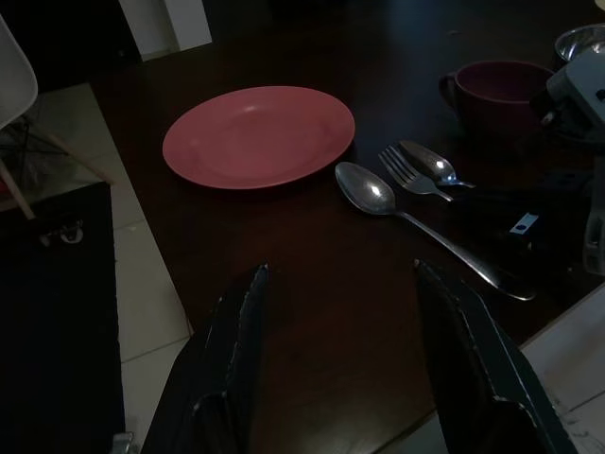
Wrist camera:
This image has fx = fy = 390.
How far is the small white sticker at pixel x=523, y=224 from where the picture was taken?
0.265 m.
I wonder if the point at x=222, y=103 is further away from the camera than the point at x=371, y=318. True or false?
True.
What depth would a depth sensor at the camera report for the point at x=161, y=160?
0.431 m.
